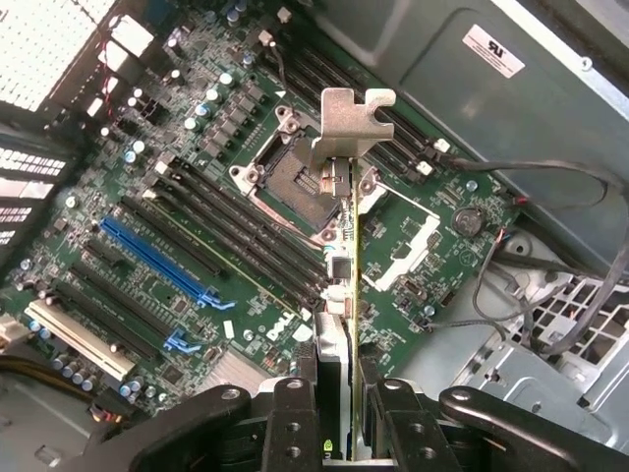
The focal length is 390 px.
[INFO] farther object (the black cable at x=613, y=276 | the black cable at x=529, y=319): The black cable at x=529, y=319.
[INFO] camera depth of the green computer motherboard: 28 centimetres.
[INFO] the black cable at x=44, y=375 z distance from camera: 28 centimetres.
